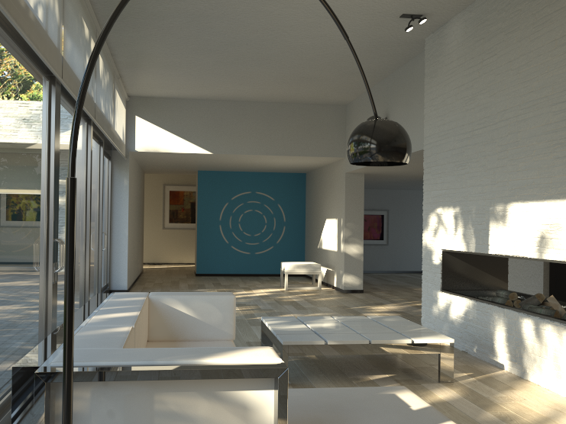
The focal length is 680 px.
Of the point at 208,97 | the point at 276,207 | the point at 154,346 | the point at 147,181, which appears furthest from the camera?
the point at 147,181

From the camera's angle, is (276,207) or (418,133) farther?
(276,207)

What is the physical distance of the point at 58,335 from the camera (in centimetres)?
268

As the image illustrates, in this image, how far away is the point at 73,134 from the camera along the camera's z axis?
5.52 feet

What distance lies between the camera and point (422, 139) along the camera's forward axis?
7511 mm

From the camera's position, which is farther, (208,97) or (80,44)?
(208,97)

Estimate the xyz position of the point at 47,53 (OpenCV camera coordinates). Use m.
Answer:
(-1.47, -0.99, 4.25)

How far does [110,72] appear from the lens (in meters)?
8.03

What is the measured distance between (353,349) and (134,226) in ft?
26.4

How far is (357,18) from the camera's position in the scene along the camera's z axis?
21.0 ft

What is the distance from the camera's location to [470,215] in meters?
5.88

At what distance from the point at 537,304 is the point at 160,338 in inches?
117

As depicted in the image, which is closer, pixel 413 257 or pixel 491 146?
pixel 491 146

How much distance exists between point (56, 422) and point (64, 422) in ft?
1.66

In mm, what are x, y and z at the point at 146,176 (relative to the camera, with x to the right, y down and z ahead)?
(-3562, -925, 17651)

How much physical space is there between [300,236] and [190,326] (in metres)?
10.2

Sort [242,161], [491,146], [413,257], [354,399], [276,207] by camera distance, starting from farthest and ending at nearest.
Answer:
[413,257] > [276,207] > [242,161] > [491,146] > [354,399]

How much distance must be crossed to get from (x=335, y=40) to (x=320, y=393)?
16.4 ft

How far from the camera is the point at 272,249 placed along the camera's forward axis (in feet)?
46.7

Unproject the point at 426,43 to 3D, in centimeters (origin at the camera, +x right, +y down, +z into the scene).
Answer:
(148, -173, 700)

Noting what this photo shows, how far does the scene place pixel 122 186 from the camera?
10446 millimetres

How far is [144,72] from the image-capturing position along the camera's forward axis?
8.83 meters

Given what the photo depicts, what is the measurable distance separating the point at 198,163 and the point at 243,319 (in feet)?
17.3
